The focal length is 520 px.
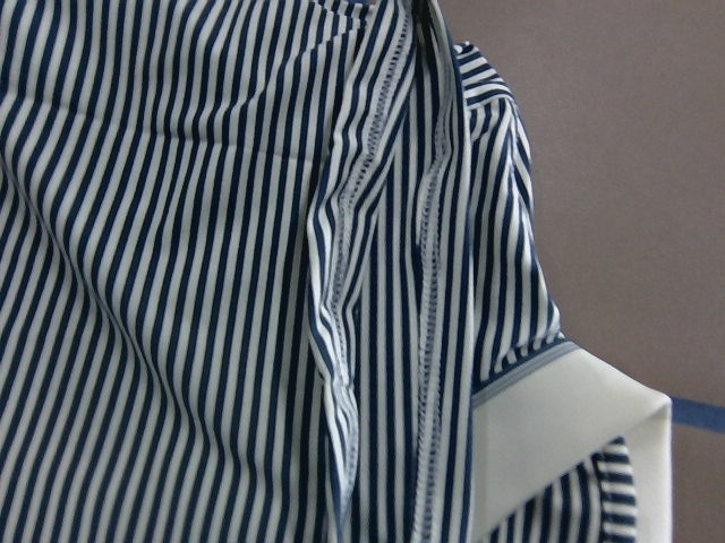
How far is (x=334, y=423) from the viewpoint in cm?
17.8

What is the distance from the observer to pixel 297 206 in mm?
198

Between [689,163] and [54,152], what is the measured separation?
256 millimetres

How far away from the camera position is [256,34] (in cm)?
21.5

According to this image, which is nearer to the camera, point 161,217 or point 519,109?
point 161,217

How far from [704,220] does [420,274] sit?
0.409ft

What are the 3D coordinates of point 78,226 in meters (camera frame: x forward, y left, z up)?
(0.189, 0.103, 0.016)

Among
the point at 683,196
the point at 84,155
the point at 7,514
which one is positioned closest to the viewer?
the point at 7,514

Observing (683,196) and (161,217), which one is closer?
(161,217)

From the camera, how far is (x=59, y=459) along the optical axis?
0.175 metres

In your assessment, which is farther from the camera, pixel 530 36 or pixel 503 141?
pixel 530 36

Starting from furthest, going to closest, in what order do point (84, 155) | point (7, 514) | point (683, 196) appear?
1. point (683, 196)
2. point (84, 155)
3. point (7, 514)

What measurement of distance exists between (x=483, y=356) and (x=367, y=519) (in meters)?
0.068

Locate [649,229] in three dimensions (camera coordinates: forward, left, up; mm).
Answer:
(214, -117, 17)

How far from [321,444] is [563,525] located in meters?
0.087

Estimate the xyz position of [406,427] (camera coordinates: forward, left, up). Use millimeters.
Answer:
(181, -15, -54)

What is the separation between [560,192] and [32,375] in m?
0.209

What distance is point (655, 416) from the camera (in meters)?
0.187

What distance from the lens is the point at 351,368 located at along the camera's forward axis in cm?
18.6

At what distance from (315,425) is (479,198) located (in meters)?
0.103

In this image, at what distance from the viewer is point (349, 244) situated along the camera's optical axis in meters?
0.195

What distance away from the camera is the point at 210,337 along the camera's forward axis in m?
0.185

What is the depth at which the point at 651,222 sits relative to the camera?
215mm
